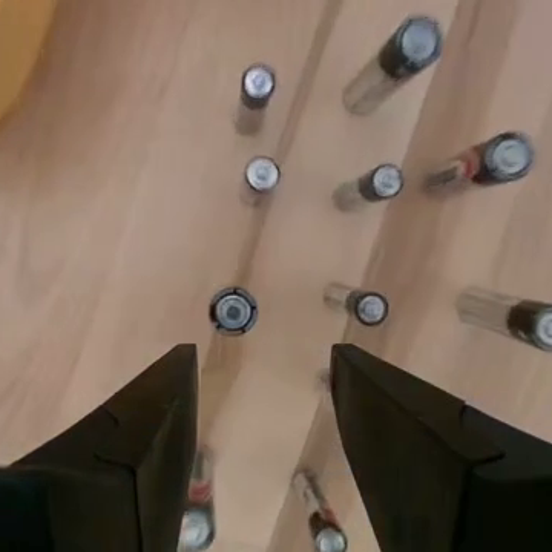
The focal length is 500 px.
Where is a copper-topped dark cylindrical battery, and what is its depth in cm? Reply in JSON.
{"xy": [494, 161], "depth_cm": 13.8}
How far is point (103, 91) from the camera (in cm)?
18.4
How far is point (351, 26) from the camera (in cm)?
18.3
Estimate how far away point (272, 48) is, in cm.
18.3
